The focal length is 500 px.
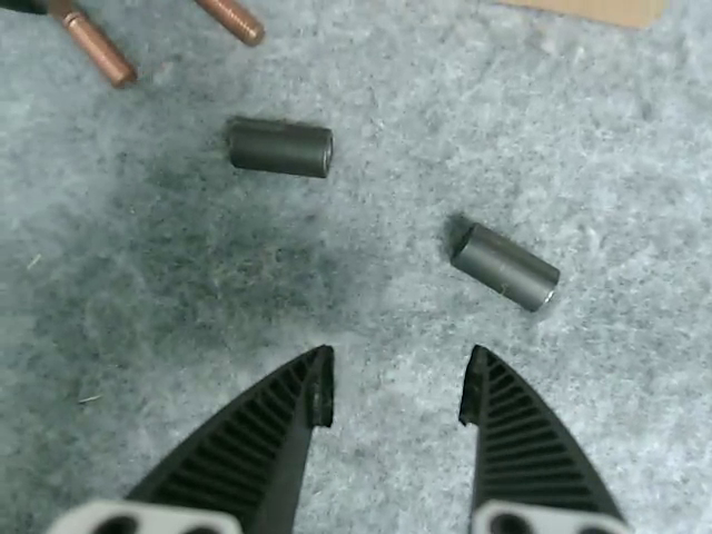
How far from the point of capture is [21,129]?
0.607 ft

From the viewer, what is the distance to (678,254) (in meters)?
0.187

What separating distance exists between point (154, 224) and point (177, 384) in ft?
0.189

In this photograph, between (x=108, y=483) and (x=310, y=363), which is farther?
(x=108, y=483)

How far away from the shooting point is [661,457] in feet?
0.566

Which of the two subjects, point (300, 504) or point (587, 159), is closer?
point (300, 504)

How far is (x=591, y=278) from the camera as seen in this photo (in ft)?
0.604

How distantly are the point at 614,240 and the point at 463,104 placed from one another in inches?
3.02

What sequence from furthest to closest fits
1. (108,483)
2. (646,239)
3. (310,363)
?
(646,239), (108,483), (310,363)

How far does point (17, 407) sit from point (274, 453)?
12.7 cm

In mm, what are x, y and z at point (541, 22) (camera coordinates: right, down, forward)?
(69, -97, 201)

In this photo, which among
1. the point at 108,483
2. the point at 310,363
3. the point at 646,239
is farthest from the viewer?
the point at 646,239

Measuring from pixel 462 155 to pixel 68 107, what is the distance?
5.83 inches

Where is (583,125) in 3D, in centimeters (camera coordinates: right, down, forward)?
(8.3, -5.5, 19.4)

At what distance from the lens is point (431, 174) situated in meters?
0.189

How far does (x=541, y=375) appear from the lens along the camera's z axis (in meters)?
0.176

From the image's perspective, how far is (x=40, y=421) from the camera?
0.168 meters

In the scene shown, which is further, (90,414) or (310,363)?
(90,414)

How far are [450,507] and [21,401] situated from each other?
0.149 metres

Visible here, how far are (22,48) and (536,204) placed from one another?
0.670ft

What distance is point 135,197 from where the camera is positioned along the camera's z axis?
7.19 inches

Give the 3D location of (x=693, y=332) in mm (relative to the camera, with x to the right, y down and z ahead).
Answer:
(117, 23, 181)

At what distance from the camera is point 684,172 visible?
0.193 m
